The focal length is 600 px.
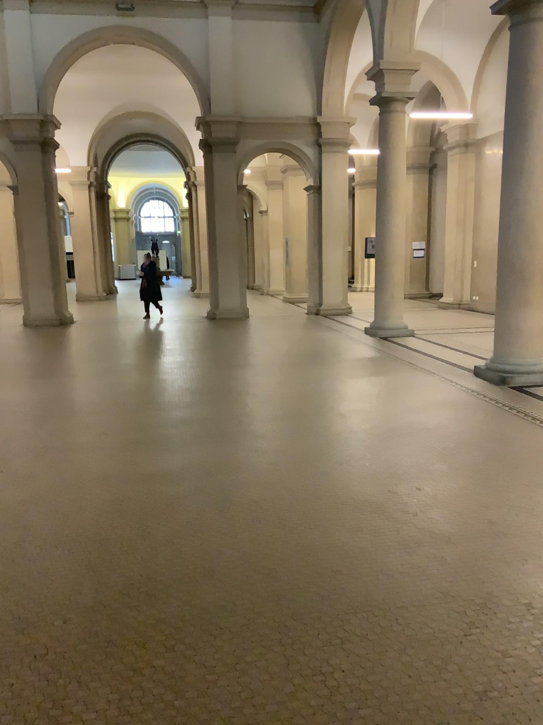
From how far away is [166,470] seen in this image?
14.3 ft

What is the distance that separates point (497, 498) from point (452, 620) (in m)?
1.40

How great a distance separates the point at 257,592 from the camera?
2.79 meters

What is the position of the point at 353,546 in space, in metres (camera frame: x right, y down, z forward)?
(0.44, 1.02, 3.20)

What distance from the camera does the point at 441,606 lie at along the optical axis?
2.65 metres

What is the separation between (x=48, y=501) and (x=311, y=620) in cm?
206

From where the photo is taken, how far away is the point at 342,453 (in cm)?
462

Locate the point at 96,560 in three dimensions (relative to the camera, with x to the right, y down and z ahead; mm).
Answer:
(-899, 1063, 3109)

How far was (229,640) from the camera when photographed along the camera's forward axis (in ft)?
8.05

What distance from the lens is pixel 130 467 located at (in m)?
4.41

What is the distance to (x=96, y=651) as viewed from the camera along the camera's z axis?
2.40 metres

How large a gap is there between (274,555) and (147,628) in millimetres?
808

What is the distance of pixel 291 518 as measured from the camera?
3547mm

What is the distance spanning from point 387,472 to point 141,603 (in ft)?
6.79

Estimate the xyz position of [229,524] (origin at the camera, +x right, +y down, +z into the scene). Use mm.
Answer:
(-239, 980, 3488)

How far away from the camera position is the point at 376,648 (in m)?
2.38
